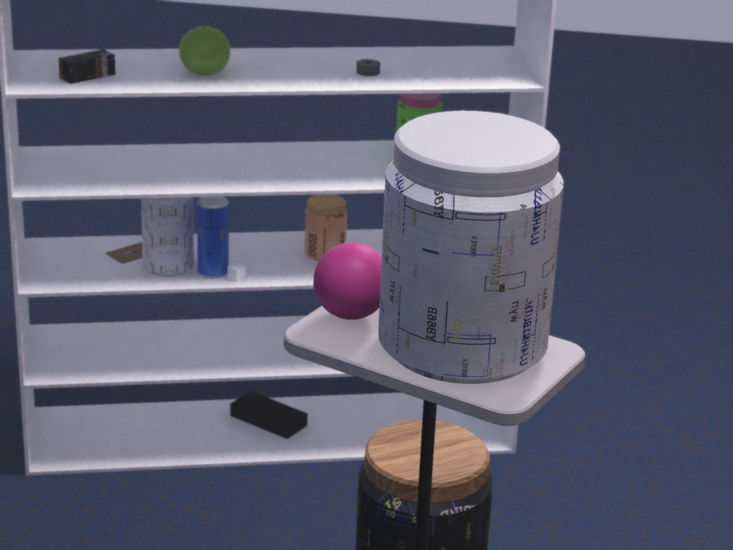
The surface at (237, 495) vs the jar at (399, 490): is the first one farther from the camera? yes
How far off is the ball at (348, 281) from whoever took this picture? around 0.82 meters
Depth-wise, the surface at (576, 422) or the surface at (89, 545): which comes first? the surface at (89, 545)
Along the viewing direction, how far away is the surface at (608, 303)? around 3.48 meters
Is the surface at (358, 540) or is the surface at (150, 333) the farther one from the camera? the surface at (150, 333)
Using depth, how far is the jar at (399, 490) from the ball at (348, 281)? around 0.21 meters
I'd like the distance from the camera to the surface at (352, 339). around 0.82 meters
